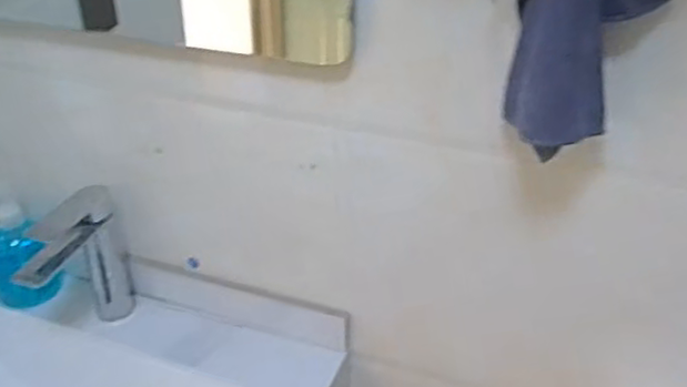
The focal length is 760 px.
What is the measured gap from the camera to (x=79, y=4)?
4.104 feet

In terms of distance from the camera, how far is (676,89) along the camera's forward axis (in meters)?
0.609

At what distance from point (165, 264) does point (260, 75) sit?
0.312 metres

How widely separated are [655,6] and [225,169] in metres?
0.471

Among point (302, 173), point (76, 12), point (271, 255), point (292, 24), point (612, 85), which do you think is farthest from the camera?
point (292, 24)

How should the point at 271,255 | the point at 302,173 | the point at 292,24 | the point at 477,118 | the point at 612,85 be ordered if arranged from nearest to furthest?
the point at 612,85 < the point at 477,118 < the point at 302,173 < the point at 271,255 < the point at 292,24

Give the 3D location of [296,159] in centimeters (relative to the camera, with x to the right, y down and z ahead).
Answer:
(-4.9, -3.6, 78.4)

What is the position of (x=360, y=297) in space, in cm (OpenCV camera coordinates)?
(1.8, 11.7, 85.9)

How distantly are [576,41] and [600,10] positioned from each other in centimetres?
3.2

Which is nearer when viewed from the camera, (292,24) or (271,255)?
(271,255)

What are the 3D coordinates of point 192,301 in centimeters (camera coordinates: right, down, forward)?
(-18.9, 13.4, 94.6)

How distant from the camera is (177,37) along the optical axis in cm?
156.7

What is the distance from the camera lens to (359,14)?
2.199 feet

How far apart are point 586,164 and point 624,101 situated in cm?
6.8

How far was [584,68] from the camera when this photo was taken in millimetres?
567

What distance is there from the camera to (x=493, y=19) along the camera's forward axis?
64.1 centimetres

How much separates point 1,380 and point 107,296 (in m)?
0.196

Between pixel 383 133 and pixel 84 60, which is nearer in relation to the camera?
pixel 383 133

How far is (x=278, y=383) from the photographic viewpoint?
2.958 ft

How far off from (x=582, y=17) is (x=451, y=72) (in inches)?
5.67

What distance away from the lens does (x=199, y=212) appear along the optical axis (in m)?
0.895

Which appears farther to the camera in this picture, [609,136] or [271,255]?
[271,255]

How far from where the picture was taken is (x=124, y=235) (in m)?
0.932
